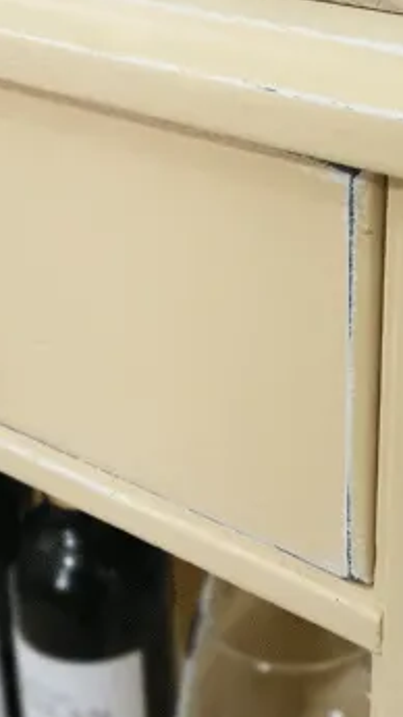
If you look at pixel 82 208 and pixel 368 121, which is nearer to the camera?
pixel 368 121

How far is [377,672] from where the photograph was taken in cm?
36

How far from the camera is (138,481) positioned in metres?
0.39

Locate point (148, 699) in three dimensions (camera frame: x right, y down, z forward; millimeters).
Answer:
(-22, 143, 593)

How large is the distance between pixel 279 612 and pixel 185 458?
0.24 m

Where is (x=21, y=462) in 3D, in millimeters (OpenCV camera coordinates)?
(-53, 30, 412)

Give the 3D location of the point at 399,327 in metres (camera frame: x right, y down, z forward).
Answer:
(0.04, -0.01, 0.30)

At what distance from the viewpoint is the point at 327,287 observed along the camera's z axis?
0.31 metres

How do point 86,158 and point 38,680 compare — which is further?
point 38,680

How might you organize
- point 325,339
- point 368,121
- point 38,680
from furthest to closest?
point 38,680 > point 325,339 > point 368,121

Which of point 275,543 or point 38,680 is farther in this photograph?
point 38,680

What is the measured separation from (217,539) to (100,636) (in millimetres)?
211

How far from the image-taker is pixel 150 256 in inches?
13.6

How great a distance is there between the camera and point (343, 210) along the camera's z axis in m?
0.30

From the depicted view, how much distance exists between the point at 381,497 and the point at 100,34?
130mm

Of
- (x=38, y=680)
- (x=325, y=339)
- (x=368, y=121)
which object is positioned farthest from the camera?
(x=38, y=680)

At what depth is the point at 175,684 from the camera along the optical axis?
2.02 ft

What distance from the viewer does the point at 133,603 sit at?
573 mm

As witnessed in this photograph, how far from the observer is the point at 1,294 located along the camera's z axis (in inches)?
15.4

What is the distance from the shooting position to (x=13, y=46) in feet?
1.08

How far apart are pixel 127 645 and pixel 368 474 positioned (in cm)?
27

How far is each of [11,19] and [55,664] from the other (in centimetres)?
32

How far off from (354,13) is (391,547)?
0.13 m
